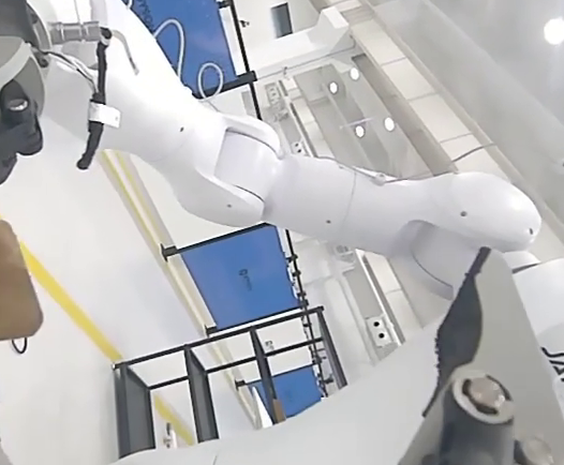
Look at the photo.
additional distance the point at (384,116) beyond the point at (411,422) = 5.94 metres
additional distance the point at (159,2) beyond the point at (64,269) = 0.64 metres
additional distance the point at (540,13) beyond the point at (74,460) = 2.75 metres
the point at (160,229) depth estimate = 4.15 metres
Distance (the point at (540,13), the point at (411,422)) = 5.03 metres
